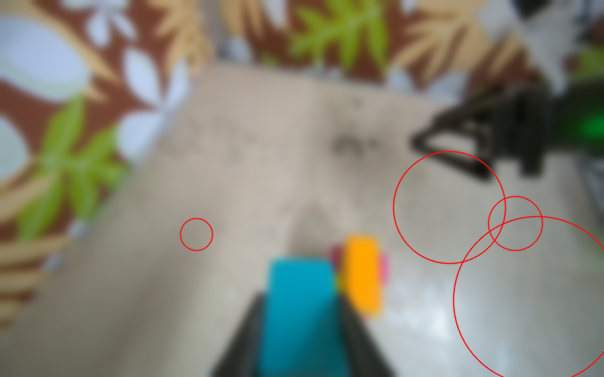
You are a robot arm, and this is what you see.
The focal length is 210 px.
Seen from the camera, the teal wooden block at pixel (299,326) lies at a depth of 8 centimeters.
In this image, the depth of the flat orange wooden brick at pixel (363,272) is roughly 19 centimeters.
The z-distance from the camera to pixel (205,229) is 30 centimeters.
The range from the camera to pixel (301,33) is 47 centimeters.
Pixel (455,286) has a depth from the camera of 27 centimeters.
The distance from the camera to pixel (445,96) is 49 centimeters.
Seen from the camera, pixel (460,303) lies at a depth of 26 centimeters.
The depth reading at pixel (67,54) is 27 centimeters.
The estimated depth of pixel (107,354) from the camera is 24 centimeters.
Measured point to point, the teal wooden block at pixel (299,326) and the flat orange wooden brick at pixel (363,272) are 12 centimeters apart.
